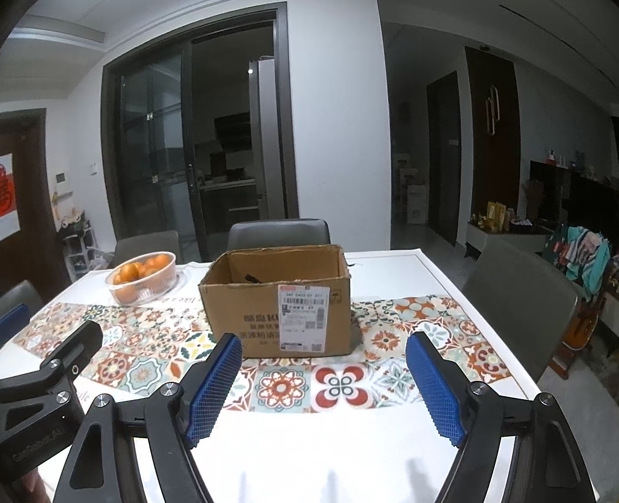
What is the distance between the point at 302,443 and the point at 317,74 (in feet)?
5.506

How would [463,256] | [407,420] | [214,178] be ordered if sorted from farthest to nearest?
[214,178], [463,256], [407,420]

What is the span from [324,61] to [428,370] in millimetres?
1695

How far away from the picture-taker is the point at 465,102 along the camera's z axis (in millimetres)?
2018

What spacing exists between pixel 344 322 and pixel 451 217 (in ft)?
9.865

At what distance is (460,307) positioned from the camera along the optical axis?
19.69 inches

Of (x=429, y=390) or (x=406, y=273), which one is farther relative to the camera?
(x=406, y=273)

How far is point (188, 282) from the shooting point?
0.736 metres

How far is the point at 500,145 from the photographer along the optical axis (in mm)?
1976

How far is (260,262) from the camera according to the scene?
50.7cm

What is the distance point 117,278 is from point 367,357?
2.496ft

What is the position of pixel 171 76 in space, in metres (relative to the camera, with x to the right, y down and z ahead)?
(-1.031, -1.295, 1.396)

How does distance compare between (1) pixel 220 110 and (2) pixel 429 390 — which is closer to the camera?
(2) pixel 429 390

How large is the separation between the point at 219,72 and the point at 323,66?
2.353 m

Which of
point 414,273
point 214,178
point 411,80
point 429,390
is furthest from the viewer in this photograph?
point 214,178

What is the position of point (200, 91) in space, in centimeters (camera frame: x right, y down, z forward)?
(-163.1, -237.0, 307.3)

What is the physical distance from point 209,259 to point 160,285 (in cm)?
128.5

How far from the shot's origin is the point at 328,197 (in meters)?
1.585

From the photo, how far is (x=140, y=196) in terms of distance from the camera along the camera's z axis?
1.731m

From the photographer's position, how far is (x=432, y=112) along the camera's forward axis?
9.384ft

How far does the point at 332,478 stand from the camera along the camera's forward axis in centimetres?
21.2

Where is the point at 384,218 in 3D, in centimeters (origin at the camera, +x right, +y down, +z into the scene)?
(47.8, -21.1, 161.5)

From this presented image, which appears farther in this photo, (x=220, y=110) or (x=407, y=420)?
(x=220, y=110)
